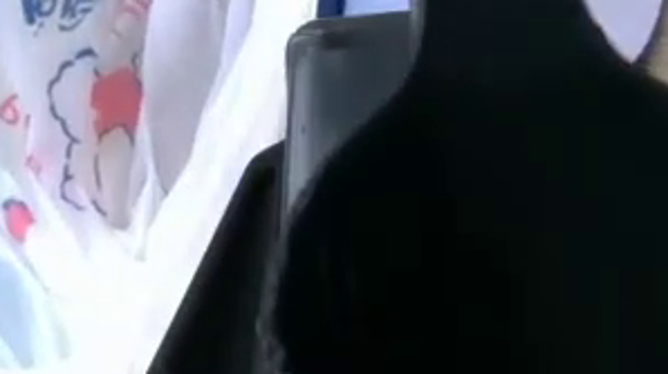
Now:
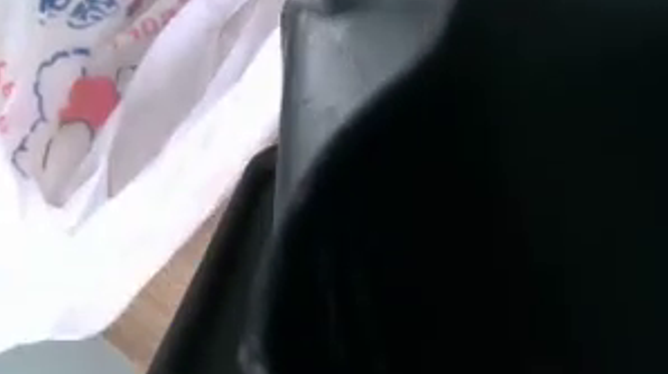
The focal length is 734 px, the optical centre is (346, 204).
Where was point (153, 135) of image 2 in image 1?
[188, 119]
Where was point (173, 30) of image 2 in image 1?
out of view
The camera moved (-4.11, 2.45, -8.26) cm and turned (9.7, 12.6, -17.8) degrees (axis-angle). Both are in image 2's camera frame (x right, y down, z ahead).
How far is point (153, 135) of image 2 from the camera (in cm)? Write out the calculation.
Match in image 1: (188, 119)
Lens distortion: small
With the camera's turn undone = (188, 119) rotated by (-9.7, -12.6, 17.8) degrees = (30, 168)
Shift in x = 30 - 153 = -123 px
Pixels from centre = 30 - 346 = -316 px
Depth = (focal length * move right - pixels from centre * move ahead) / shift = (734 * (-4.11) - (-316) * (-8.26)) / (-123) = (-3016.74 - 2610.16) / (-123) = -5626.9 / (-123) = 45.7 cm
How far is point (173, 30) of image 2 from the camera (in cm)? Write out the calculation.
Match in image 1: out of view, so can't triangulate
Depth by eye ≈ 46.6 cm
